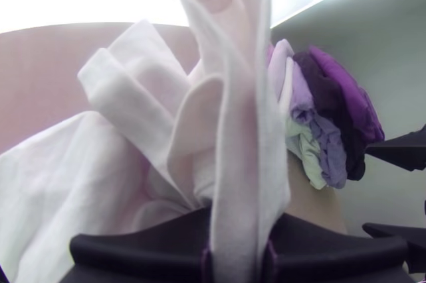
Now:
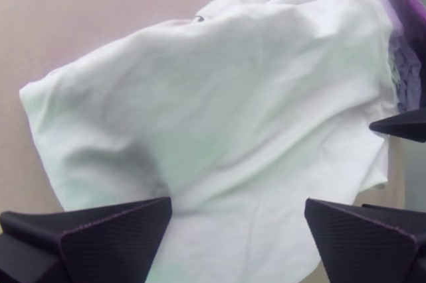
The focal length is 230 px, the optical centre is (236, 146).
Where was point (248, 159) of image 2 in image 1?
hidden
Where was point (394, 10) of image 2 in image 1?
[305, 81]
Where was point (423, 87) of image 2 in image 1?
[347, 151]
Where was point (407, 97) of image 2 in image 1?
[329, 166]
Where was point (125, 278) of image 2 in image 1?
on the gripper
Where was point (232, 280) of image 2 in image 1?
out of view
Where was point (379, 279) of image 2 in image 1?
on the gripper
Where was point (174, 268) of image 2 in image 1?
out of view
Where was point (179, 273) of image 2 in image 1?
out of view
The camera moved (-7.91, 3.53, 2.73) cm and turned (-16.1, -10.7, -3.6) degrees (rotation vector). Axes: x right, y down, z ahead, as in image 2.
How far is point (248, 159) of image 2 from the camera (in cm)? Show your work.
In image 1: hidden, so can't triangulate
Estimated depth ≈ 13.0 cm
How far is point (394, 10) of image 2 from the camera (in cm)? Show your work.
In image 1: (305, 81)
Lens distortion: too large to triangulate
Estimated depth ≈ 26.9 cm
